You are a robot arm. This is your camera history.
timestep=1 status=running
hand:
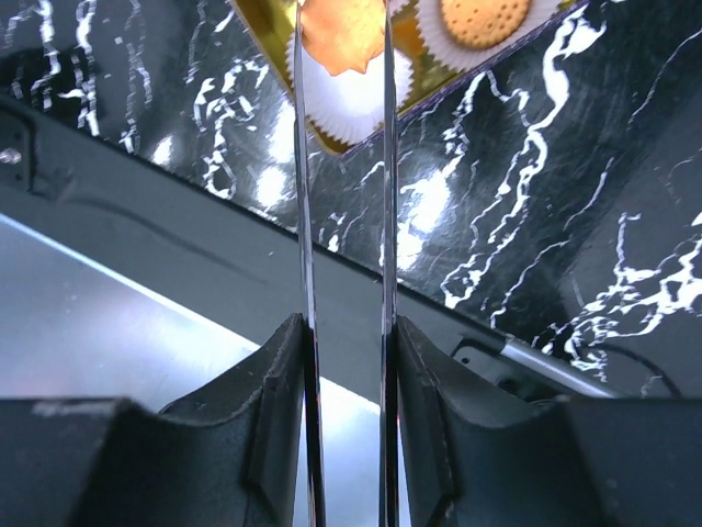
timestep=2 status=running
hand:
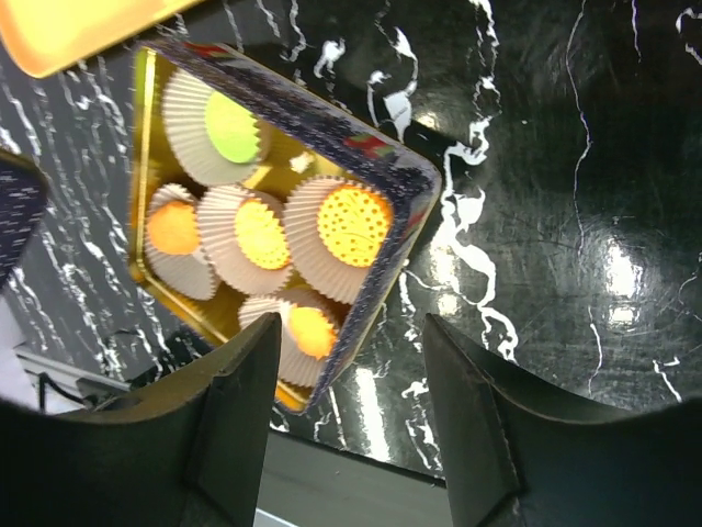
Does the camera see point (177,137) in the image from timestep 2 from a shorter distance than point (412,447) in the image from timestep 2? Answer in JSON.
{"result": true}

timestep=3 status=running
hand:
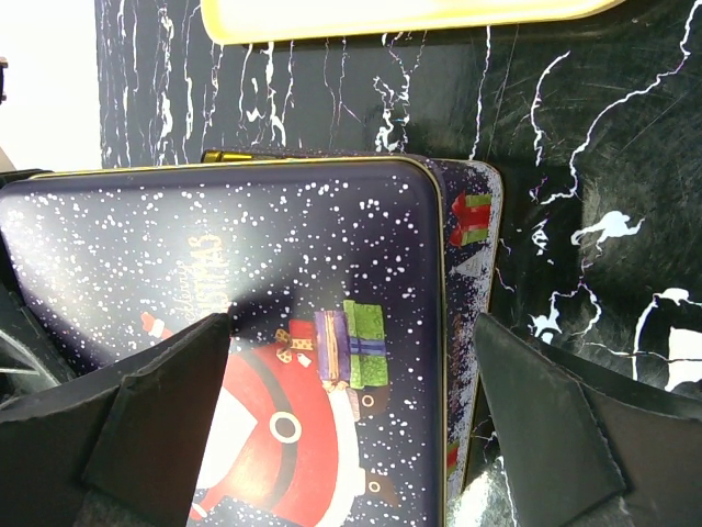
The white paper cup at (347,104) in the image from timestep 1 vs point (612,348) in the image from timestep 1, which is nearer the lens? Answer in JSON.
{"result": "white paper cup at (347,104) in the image from timestep 1"}

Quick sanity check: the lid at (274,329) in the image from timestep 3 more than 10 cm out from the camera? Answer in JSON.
{"result": true}

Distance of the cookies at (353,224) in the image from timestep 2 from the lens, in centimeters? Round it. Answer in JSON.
{"result_cm": 24}

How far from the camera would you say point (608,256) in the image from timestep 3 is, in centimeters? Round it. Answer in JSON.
{"result_cm": 15}

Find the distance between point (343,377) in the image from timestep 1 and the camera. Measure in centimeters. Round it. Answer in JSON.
{"result_cm": 40}

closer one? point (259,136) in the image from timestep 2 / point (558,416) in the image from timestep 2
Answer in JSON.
{"result": "point (558,416) in the image from timestep 2"}

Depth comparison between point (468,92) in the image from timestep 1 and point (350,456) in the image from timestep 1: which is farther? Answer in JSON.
{"result": "point (350,456) in the image from timestep 1"}

